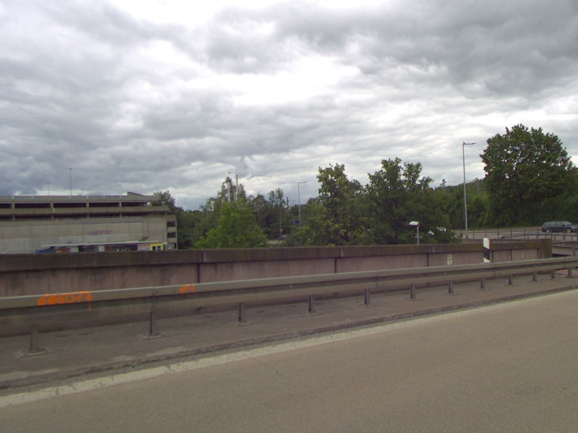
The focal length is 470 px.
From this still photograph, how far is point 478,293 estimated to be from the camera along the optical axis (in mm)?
9813

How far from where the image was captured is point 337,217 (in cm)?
3989

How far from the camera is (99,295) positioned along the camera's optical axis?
18.2ft

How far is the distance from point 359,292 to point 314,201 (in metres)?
29.3

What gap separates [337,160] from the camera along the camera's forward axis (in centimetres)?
4047

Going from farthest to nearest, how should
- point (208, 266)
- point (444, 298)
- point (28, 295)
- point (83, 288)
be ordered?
1. point (444, 298)
2. point (208, 266)
3. point (83, 288)
4. point (28, 295)

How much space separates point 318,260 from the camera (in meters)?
9.16

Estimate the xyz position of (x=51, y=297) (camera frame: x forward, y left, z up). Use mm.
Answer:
(5246, 2516, -835)

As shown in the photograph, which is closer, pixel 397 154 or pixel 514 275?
pixel 514 275

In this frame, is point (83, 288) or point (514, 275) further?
point (514, 275)

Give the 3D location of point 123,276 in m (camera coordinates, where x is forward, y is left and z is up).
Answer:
(7.01, 2.37, -0.83)

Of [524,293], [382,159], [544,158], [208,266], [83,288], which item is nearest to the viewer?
[83,288]

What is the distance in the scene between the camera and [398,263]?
10.6 meters

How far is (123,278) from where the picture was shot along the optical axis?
23.0 feet

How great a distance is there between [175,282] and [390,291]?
15.8 feet

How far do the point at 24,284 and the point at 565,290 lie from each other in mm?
10830

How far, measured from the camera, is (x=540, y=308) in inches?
330

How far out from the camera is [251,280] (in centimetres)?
671

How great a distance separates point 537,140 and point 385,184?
149 feet

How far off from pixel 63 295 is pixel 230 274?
3.12 metres

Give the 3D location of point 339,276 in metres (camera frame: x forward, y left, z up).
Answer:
(7.72, -0.85, -0.95)

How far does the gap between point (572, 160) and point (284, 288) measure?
254 ft

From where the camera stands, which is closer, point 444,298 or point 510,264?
point 444,298
